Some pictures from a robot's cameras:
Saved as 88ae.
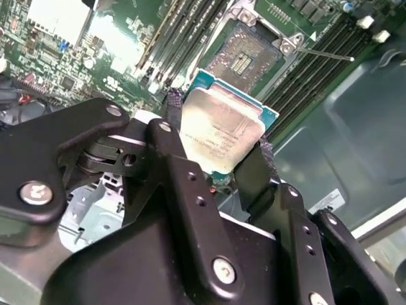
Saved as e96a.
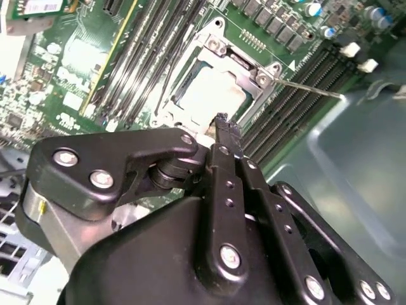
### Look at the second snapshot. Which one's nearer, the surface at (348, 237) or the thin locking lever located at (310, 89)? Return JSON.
{"estimate": "surface at (348, 237)"}

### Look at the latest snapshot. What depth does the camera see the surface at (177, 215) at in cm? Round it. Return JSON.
{"estimate_cm": 8}

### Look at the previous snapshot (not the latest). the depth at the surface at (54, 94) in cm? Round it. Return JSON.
{"estimate_cm": 29}

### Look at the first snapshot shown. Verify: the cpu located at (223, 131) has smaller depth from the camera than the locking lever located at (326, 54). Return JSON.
{"estimate": true}

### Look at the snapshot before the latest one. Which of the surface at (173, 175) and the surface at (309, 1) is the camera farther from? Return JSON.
{"estimate": "surface at (309, 1)"}

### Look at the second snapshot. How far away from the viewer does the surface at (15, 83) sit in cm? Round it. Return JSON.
{"estimate_cm": 20}

